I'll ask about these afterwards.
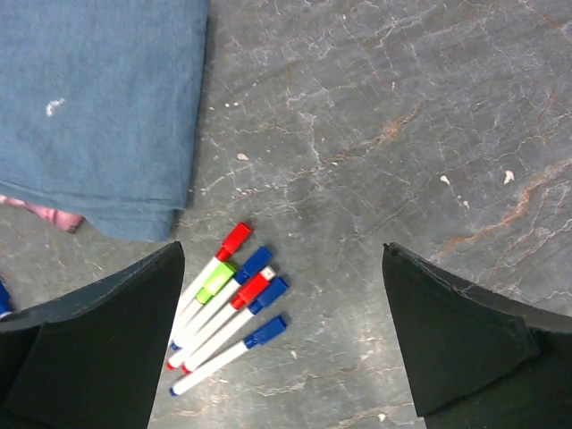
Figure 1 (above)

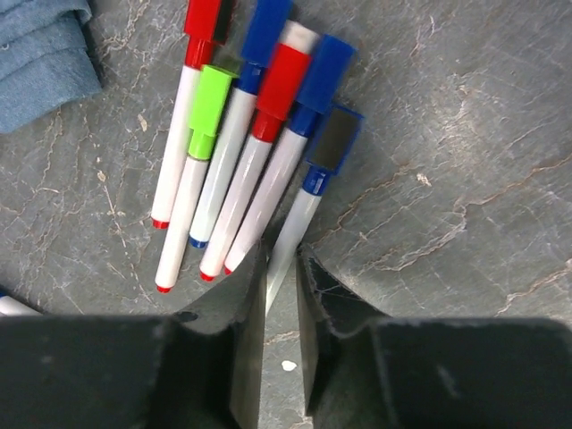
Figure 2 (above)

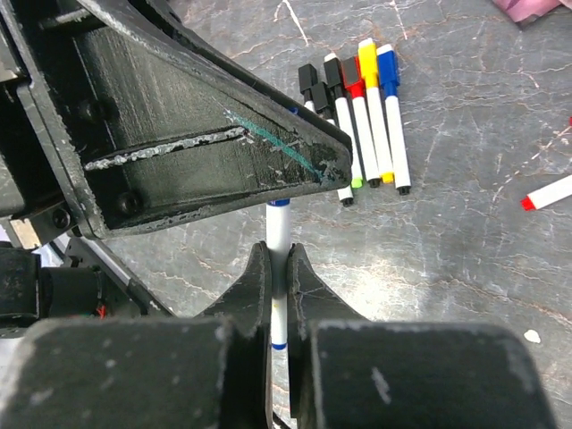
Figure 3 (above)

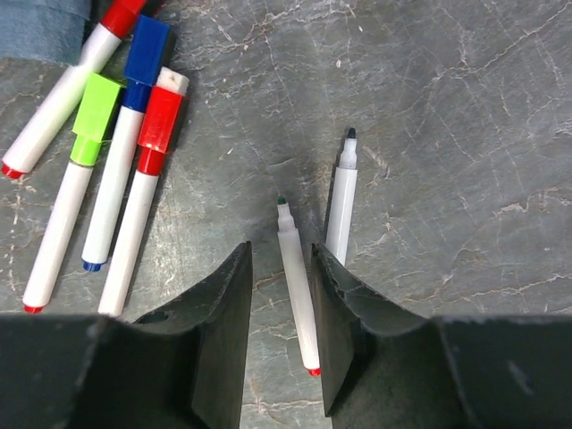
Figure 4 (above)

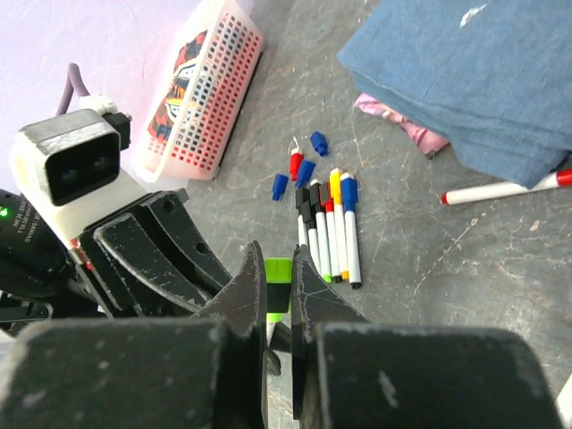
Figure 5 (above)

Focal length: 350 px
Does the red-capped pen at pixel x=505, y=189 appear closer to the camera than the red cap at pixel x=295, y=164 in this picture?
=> yes
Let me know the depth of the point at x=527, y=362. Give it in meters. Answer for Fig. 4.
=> ~0.032 metres
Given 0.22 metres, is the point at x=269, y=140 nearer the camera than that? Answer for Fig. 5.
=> no
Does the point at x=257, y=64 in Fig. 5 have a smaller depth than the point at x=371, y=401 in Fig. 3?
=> no
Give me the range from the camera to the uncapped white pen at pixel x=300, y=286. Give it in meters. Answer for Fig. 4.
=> ~0.157 metres
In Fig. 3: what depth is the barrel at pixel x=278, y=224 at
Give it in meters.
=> ~0.125 metres
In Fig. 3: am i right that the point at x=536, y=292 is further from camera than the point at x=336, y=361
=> yes
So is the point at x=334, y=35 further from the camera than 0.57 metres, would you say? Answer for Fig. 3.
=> no
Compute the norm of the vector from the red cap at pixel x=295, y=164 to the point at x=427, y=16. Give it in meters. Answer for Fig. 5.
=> ~0.201 metres
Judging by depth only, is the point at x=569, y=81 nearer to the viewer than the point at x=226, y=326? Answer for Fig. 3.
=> no
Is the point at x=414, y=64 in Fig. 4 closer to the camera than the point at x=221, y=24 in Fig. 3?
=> yes
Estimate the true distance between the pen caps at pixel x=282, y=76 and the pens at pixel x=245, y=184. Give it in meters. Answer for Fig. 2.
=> ~0.044 metres
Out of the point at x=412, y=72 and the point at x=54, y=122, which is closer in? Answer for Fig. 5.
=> the point at x=54, y=122
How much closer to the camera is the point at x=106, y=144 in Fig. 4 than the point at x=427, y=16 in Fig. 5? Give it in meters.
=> 0.118 metres
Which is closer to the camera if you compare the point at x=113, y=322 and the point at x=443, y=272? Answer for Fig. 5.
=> the point at x=113, y=322
